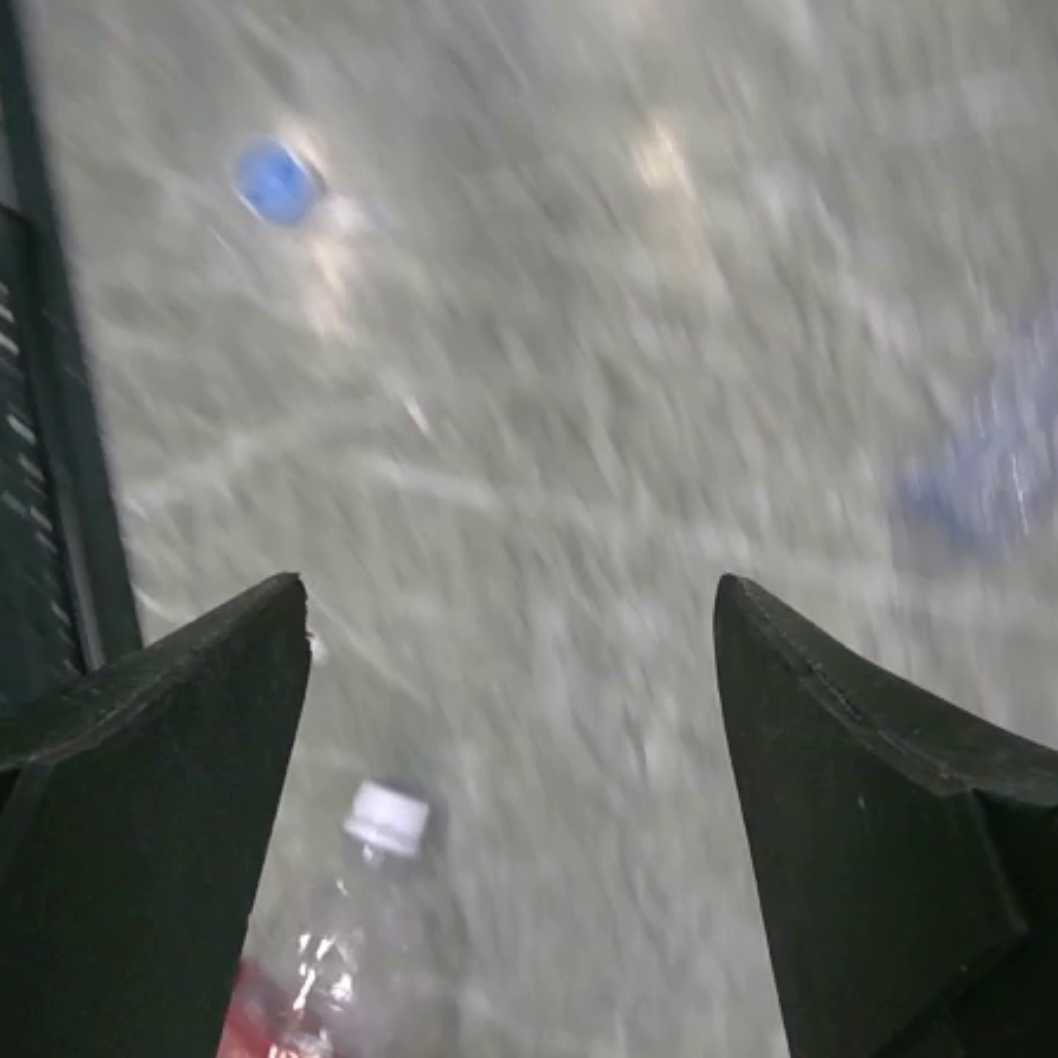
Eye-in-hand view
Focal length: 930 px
Q1. Would you say the loose blue cap at pixel (268, 178) is wider than 20 mm?
A1. yes

Q2. On the screen, to get to the apparently uncapped bottle, which vertical direction does the loose blue cap at pixel (268, 178) need to take?
A2. down

